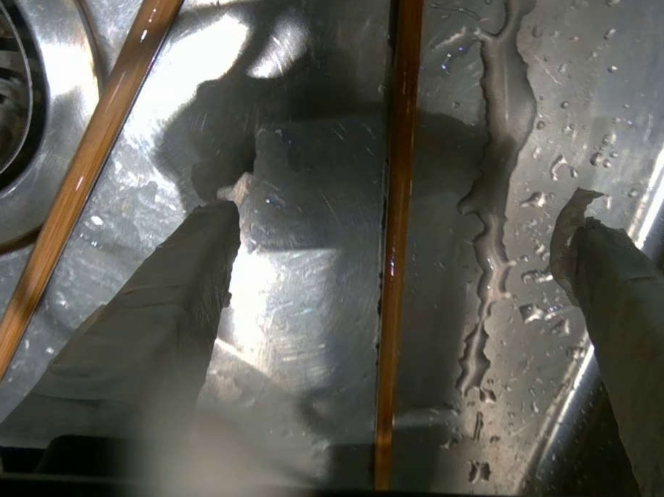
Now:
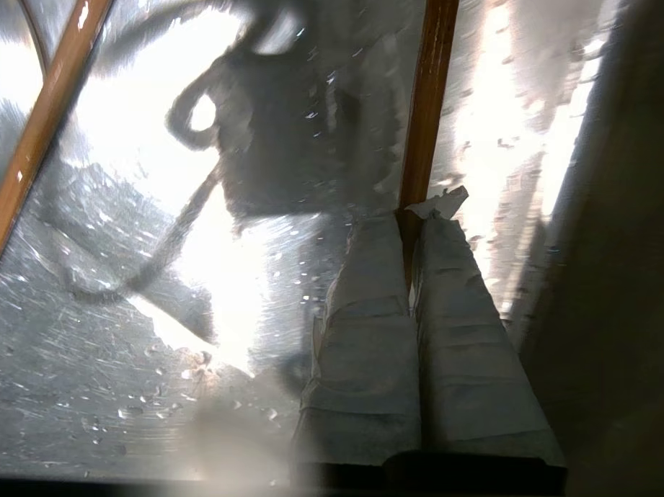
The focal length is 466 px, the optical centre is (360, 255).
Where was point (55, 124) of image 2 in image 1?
[110, 143]
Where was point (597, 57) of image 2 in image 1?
out of view
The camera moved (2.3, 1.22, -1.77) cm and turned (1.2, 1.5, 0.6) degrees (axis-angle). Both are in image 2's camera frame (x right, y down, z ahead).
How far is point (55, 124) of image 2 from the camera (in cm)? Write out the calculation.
In image 1: (110, 143)
Lens distortion: small
Without the rotation = (110, 143) rotated by (-1.2, -1.5, -0.6) degrees = (94, 154)
Shift in x = 94 - 55 = 39 px
Pixels from centre = 94 - 360 = -266 px
Depth = (focal length · move right - pixels from centre · move ahead) / shift = (466 · 2.3 - (-266) · (-1.77)) / 39 = (1071.8 - 470.82) / 39 = 600.98 / 39 = 15.4 cm
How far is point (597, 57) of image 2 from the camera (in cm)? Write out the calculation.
In image 1: out of view, so can't triangulate
Estimated depth ≈ 16.1 cm
